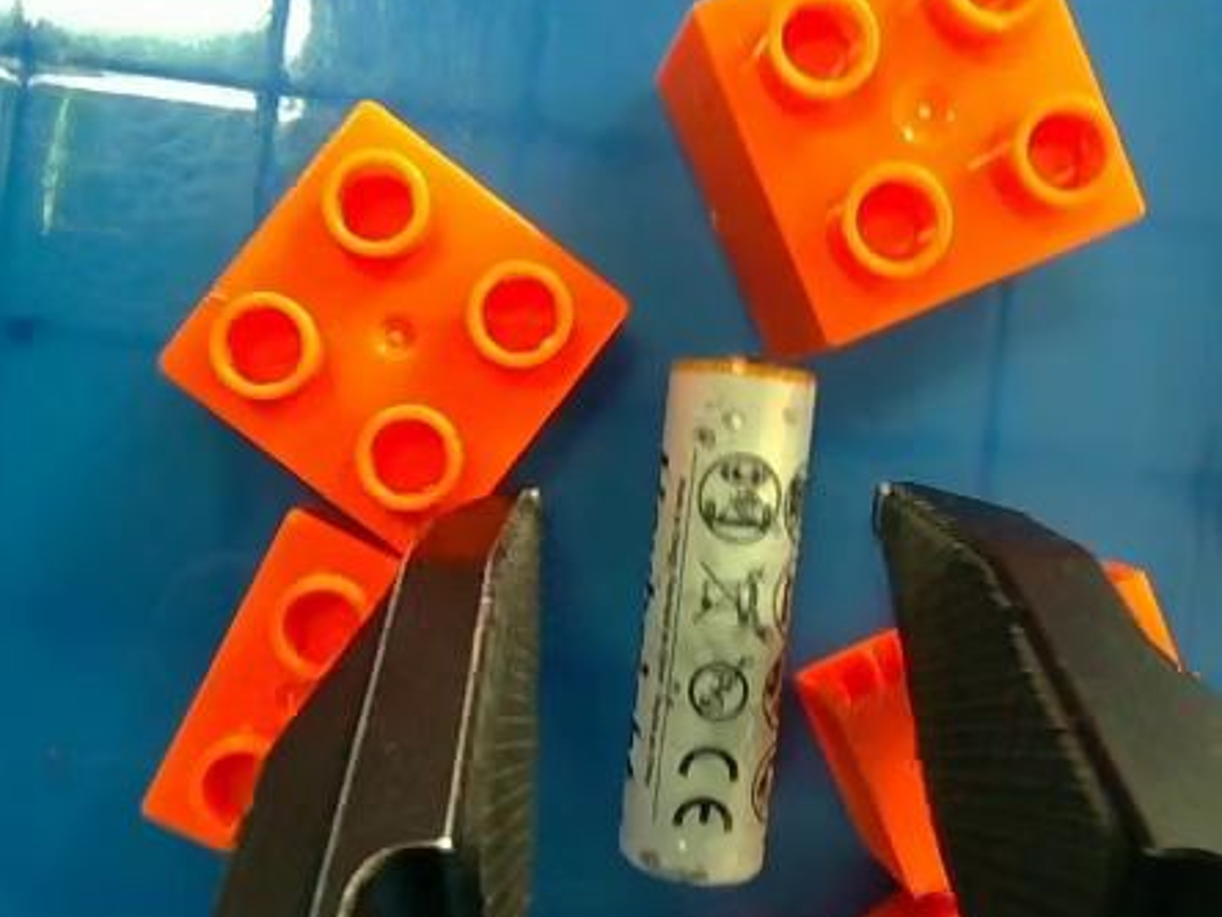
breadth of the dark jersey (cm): No dark jersey visible.
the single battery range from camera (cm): 10.2
